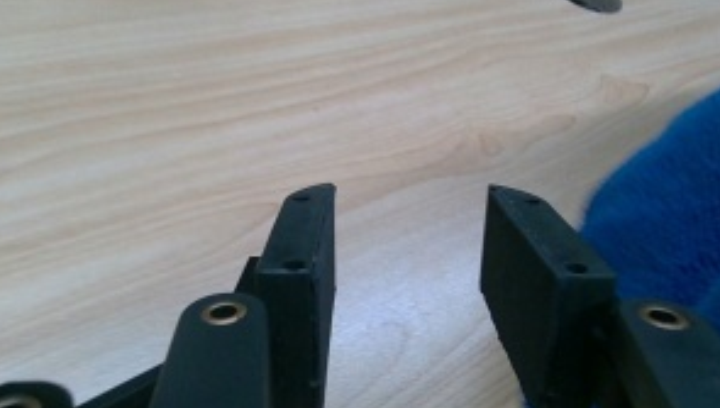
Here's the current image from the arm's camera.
Distance of the surface at column 1, row 23 from the lens? Answer in a sentence.
I'd estimate 0.236 m.
how far is it the surface at column 198, row 84 to the surface at column 259, row 84
Tell me briefly.
Roughly 0.027 m in a straight line.
How far are the surface at column 1, row 23 and the surface at column 338, row 216 from each other? Tell me briefly.
Looks like 0.179 m.
